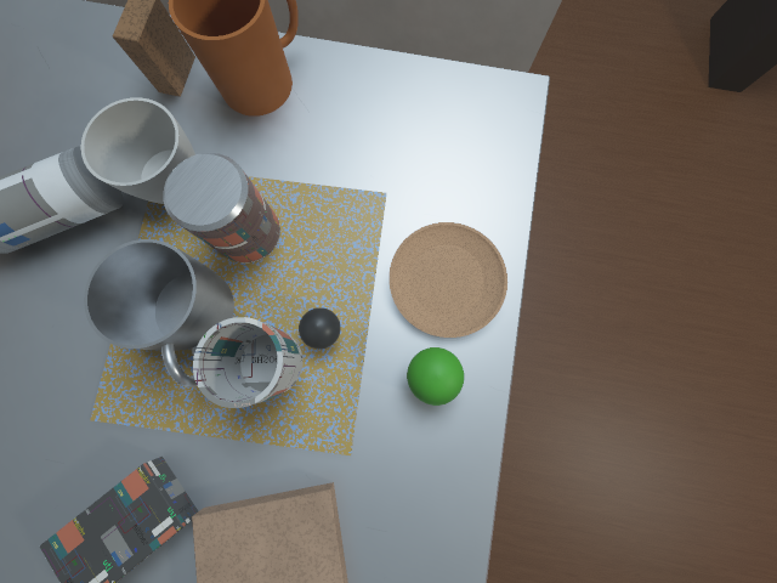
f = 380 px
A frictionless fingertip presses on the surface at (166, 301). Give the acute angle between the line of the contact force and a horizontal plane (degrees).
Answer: 90°.
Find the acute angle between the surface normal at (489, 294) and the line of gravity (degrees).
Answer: 20°.
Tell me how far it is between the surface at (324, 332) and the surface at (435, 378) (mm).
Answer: 115 millimeters.
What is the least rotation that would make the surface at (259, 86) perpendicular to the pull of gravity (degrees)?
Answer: 89°.
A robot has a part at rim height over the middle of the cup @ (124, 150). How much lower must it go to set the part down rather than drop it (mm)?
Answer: 70 millimeters.
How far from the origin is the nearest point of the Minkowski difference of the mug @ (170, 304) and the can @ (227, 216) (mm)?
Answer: 18 millimeters.
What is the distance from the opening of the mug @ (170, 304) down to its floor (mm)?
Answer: 91 millimeters.
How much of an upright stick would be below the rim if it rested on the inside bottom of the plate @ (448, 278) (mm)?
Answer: 9 millimeters.
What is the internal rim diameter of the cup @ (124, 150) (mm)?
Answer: 91 millimeters.
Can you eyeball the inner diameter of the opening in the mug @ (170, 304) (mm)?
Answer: 91 millimeters.
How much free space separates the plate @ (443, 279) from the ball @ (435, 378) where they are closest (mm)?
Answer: 16 millimeters.
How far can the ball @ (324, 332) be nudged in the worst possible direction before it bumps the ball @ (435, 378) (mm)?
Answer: 78 millimeters.
